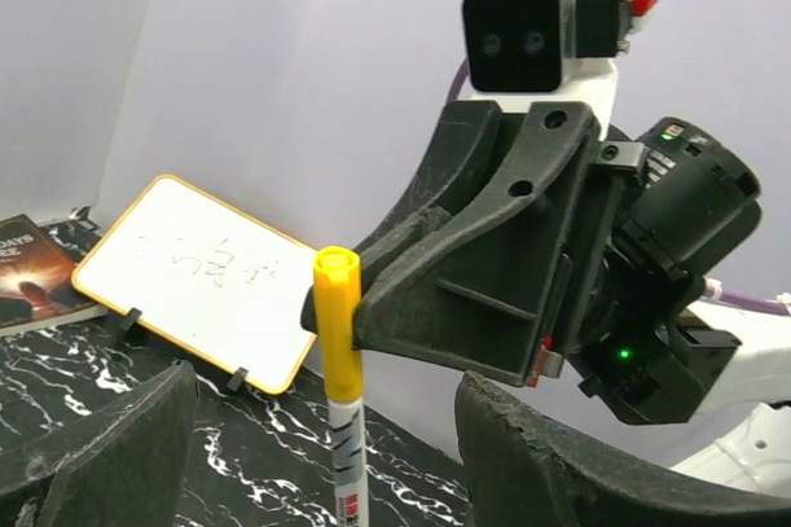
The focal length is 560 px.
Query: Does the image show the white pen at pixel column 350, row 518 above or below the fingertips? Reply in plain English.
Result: The white pen at pixel column 350, row 518 appears below the fingertips in the image.
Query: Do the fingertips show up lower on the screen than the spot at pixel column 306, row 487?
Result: No.
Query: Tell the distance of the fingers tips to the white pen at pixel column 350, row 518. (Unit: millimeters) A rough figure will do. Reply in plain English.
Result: Distance from the fingertips to the white pen at pixel column 350, row 518: 50 mm.
